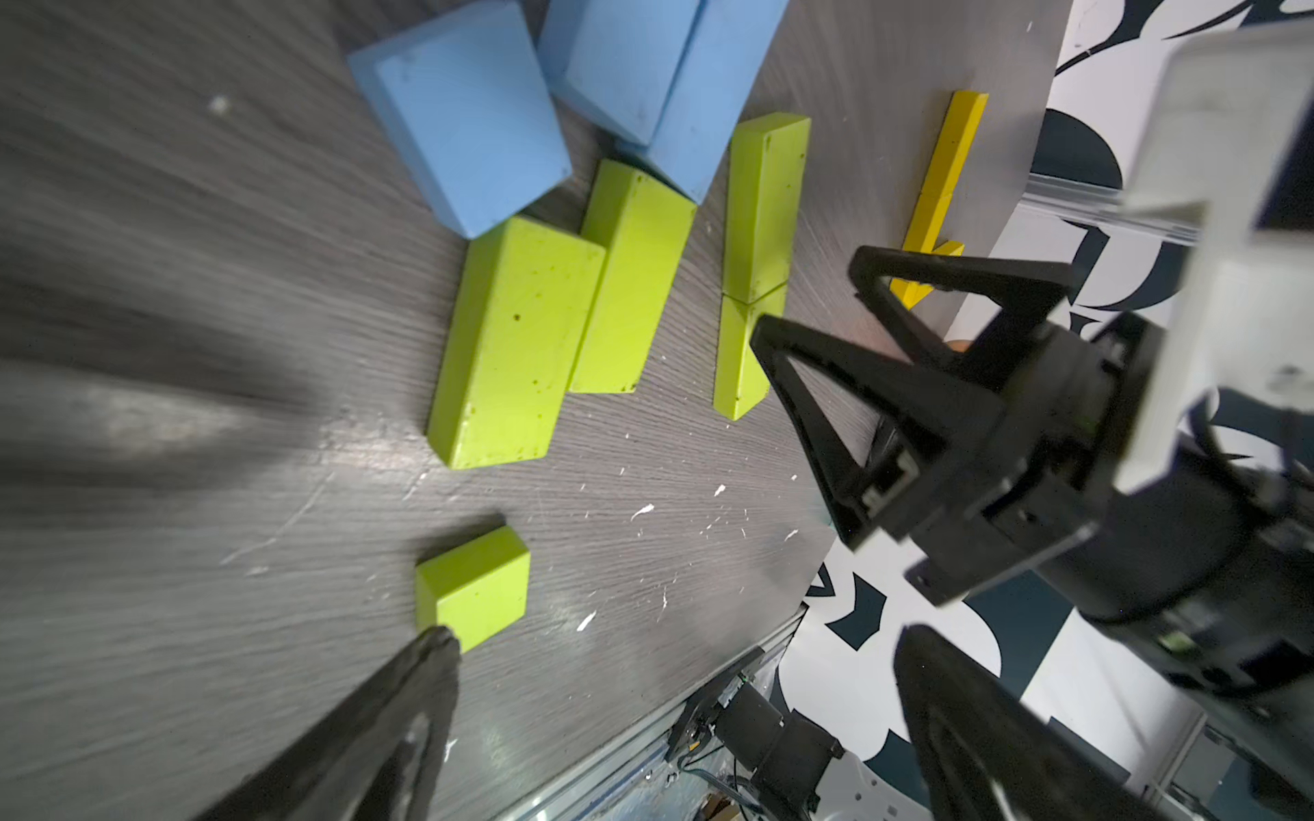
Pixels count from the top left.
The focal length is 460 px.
- width across the small block at column 527, row 289: 31 millimeters
- the small block at column 527, row 289 maximum length: 60 millimeters
- the small block at column 527, row 289 to the yellow block at column 741, row 388 straight line: 128 millimeters
- estimated depth of the yellow block at column 741, row 388: 215 millimeters
